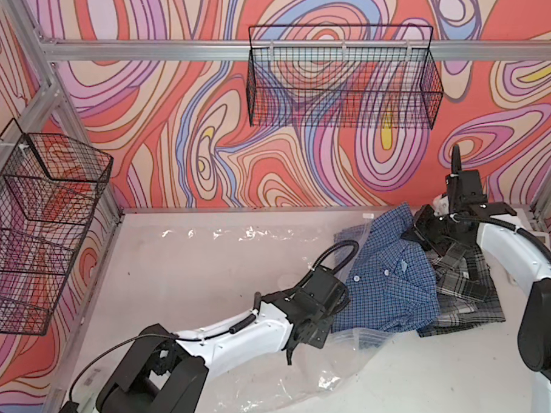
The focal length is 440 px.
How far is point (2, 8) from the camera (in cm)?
82.0
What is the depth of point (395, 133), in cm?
109.4
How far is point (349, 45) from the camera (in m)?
0.891
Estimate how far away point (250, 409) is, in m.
0.877
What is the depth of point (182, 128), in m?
1.074
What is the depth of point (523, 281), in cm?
63.6
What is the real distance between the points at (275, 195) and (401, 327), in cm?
52.6
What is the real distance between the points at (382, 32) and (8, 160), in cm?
74.7
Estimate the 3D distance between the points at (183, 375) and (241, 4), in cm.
73.3
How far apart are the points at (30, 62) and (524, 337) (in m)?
1.036
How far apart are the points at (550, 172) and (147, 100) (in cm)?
103.2
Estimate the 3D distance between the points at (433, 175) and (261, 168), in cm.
45.6
